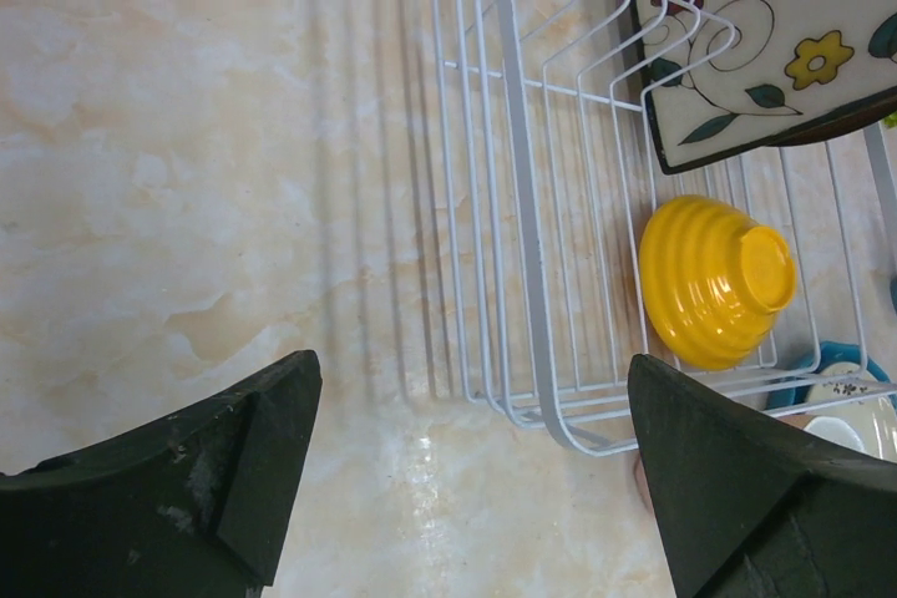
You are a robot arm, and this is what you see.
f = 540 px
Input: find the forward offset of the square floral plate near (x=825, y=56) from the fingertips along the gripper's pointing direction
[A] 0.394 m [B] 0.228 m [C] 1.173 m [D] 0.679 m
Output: B
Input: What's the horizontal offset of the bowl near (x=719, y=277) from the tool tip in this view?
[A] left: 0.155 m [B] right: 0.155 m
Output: B
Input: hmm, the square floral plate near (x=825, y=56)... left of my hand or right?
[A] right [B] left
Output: A
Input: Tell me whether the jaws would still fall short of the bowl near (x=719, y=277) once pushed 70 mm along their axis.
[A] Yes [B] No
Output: A
